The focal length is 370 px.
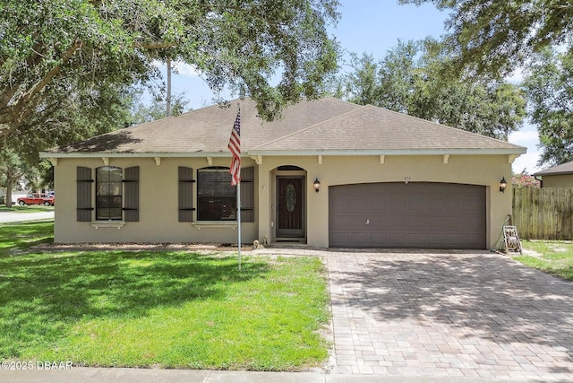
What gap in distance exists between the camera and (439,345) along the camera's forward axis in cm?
420

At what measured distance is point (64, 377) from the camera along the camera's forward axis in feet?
11.3

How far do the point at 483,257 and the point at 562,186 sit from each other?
38.9 feet

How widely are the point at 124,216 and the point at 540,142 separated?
30708 millimetres

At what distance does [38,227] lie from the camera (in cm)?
1728

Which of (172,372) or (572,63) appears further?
(572,63)

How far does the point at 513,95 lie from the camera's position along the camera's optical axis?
900 inches

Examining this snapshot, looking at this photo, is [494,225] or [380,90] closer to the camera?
[494,225]

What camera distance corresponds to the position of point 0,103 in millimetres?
7879

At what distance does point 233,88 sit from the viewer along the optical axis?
852 cm

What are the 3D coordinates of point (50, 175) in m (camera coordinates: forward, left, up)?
(23.70, 14.96, 1.02)

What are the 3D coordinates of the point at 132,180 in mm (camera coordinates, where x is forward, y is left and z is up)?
(11516, 4731, 331)

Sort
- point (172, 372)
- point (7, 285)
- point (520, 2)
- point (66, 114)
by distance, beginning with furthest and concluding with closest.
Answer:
point (66, 114)
point (520, 2)
point (7, 285)
point (172, 372)

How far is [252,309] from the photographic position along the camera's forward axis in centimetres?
518

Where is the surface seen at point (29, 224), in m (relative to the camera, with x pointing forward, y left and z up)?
(18.94, 13.04, -1.68)

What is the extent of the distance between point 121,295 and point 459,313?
201 inches

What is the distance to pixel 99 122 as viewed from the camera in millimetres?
16766

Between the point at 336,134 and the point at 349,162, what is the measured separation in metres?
1.04

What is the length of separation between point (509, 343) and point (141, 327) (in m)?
4.31

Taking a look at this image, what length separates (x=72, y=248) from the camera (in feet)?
35.6

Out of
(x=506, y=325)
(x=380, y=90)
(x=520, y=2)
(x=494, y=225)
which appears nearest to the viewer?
(x=506, y=325)

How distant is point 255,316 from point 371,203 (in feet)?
22.4
